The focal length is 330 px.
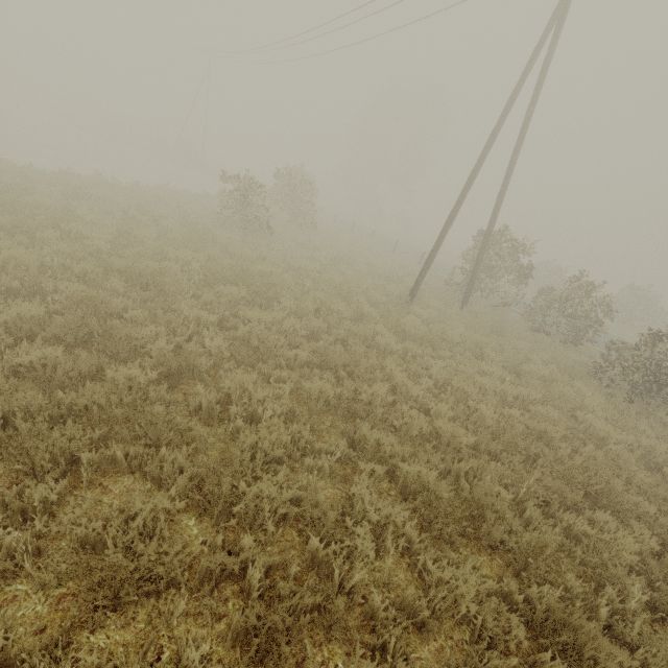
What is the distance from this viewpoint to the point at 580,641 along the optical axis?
2928 millimetres

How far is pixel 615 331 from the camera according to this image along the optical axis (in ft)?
72.2

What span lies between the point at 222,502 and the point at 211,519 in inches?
12.5

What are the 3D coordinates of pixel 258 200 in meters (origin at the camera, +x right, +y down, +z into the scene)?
(-3.20, -5.63, 14.14)

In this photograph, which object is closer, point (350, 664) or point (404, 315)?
point (350, 664)

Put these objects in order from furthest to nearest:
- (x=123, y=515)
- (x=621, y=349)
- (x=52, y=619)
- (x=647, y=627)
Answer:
1. (x=621, y=349)
2. (x=647, y=627)
3. (x=123, y=515)
4. (x=52, y=619)

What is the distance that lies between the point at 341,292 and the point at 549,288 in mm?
9516

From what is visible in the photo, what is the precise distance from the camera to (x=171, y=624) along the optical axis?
260 centimetres

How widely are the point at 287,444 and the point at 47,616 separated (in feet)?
8.28

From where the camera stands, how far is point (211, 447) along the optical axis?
4.05m

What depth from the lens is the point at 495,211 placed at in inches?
508

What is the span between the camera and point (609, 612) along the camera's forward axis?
3.79 metres

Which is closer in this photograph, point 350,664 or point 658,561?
point 350,664

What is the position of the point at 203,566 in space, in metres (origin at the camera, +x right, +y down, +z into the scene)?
(-1.08, 1.92, 2.77)

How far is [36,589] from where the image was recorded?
2.56 metres

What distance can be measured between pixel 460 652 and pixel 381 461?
2021 millimetres

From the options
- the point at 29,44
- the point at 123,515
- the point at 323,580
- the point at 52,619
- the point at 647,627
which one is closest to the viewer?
the point at 52,619

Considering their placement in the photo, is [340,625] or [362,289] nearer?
[340,625]

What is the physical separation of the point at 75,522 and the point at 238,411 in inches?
82.5

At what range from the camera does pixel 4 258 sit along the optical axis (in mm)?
6273

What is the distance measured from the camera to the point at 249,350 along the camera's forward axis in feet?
20.9

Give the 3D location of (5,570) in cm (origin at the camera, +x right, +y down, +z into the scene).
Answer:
(-252, 181, 256)
